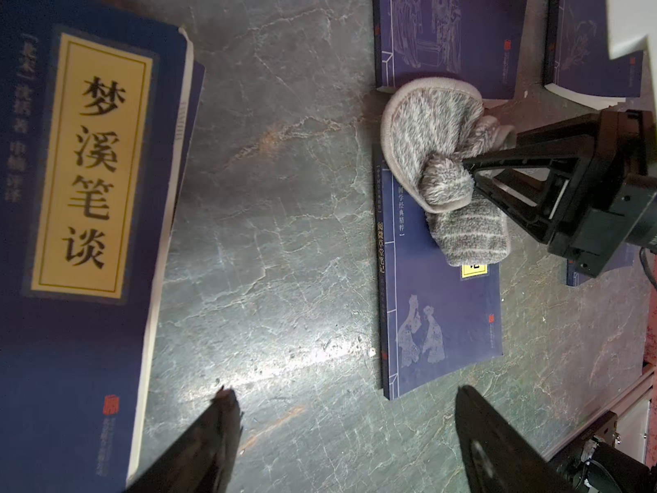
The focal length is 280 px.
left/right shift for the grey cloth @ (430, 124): 2.4 inches to the right.
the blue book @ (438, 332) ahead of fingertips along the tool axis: 4.8 inches.
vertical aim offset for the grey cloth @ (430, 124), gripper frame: 2.8 inches up.
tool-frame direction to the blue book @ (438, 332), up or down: Down.
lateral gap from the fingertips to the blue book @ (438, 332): 3.1 inches to the right.
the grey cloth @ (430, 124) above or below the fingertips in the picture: Above.
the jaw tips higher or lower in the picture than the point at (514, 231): Lower.
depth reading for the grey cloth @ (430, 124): 8.0 inches.
